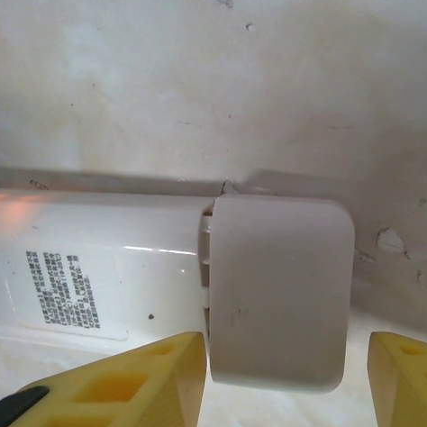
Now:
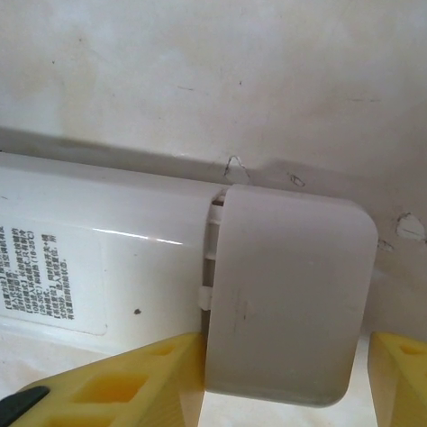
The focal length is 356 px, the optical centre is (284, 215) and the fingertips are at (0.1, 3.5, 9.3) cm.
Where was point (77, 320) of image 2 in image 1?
[102, 328]
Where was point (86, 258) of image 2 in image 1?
[104, 272]
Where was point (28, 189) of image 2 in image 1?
[53, 218]
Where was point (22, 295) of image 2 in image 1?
[57, 309]
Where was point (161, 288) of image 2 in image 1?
[168, 294]
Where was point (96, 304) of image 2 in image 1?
[117, 313]
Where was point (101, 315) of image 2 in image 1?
[122, 323]
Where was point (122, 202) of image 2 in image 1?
[130, 221]
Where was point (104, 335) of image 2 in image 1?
[127, 340]
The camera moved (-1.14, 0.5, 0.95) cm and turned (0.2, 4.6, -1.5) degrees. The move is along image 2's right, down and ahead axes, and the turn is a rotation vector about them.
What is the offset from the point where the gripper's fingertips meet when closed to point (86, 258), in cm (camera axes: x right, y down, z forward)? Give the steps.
In image 1: (104, 272)
Lens distortion: small
Corrected for the turn = (104, 272) rotated by (-0.2, -4.6, 1.5) degrees = (65, 271)
Parallax in x = 65 - 86 = -21 px
Pixels from centre = 65 - 284 = -219 px
Depth = (focal length * move right - pixels from centre * move ahead) / parallax = (356 * (-1.14) - (-219) * 0.95) / (-21) = (-405.84 - (-208.05)) / (-21) = -197.79 / (-21) = 9.4 cm
Right of the camera = (x - centre x) * depth / focal length = (86 - 284) * 9.4 / 356 = -5.2 cm
Down from the camera = (y - centre y) * depth / focal length = (258 - 215) * 9.4 / 356 = 1.1 cm
Offset = (right, down, depth) - fingertips = (-5.2, 1.1, 9.4) - (0.1, 3.5, 9.3) = (-5.3, -2.4, 0.1) cm
Between the fingers? no
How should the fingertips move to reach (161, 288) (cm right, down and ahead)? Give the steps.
In image 1: (168, 294)
Lens distortion: small
Corrected for the turn = (168, 294) rotated by (-0.2, -4.6, 1.5) degrees = (133, 294)
Parallax in x = 133 - 161 = -28 px
Pixels from centre = 133 - 284 = -151 px
Depth = (focal length * move right - pixels from centre * move ahead) / parallax = (356 * (-1.14) - (-151) * 0.95) / (-28) = (-405.84 - (-143.45)) / (-28) = -262.39 / (-28) = 9.4 cm
Right of the camera = (x - centre x) * depth / focal length = (161 - 284) * 9.4 / 356 = -3.2 cm
Down from the camera = (y - centre y) * depth / focal length = (288 - 215) * 9.4 / 356 = 1.9 cm
Offset = (right, down, depth) - fingertips = (-3.2, 1.9, 9.4) - (0.1, 3.5, 9.3) = (-3.3, -1.6, 0.1) cm
Between the fingers? maybe
